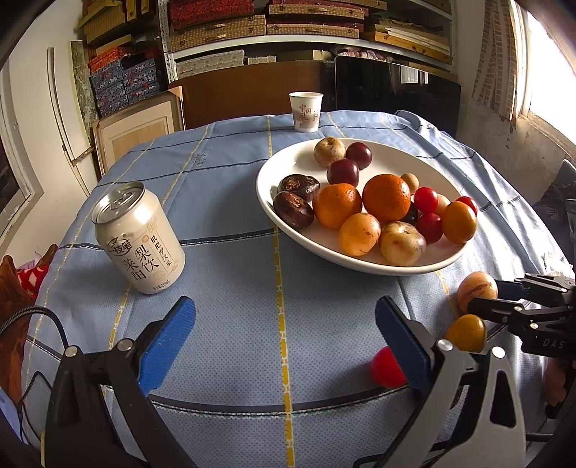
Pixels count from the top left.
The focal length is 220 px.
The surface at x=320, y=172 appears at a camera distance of 296 mm.
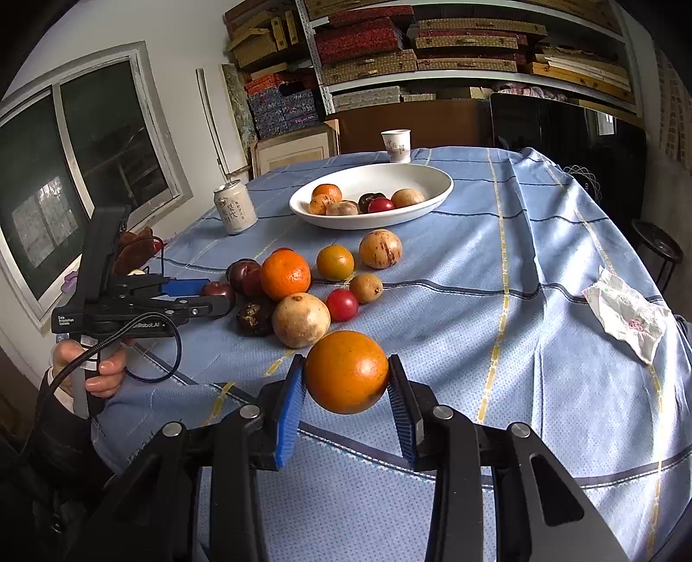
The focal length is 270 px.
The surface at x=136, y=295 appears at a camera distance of 212 mm.
